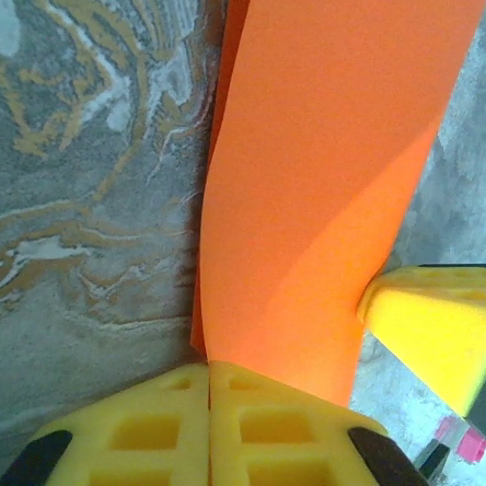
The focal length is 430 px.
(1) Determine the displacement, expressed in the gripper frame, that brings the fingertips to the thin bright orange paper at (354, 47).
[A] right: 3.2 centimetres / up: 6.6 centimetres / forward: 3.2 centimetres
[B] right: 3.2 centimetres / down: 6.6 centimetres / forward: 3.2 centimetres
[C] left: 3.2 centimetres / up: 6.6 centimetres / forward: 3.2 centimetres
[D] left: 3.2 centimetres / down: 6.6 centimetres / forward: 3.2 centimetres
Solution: A
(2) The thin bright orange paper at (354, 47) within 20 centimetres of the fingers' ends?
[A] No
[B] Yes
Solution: B
